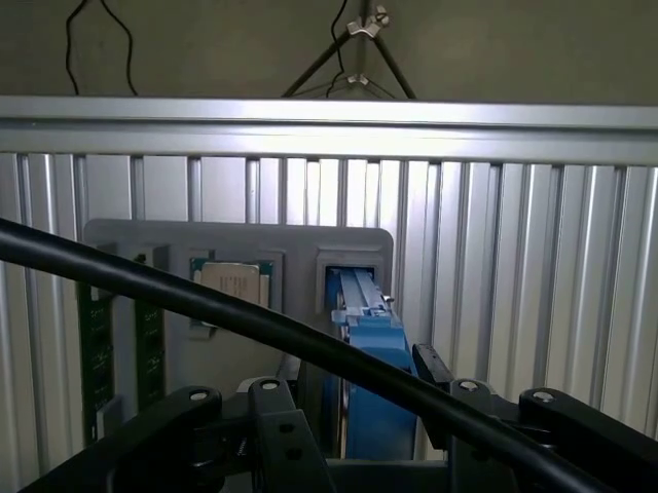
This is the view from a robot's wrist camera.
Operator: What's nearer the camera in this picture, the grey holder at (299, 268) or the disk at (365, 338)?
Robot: the disk
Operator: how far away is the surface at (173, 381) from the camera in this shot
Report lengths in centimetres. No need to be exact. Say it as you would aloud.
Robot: twenty-eight centimetres
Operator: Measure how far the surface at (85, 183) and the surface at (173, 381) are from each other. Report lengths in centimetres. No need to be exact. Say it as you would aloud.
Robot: fifteen centimetres
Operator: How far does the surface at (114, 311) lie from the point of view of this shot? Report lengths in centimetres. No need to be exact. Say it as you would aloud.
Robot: twenty-eight centimetres
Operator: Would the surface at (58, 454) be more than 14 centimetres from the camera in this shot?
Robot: yes
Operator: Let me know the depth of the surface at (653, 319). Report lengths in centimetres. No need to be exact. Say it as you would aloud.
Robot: twenty-seven centimetres
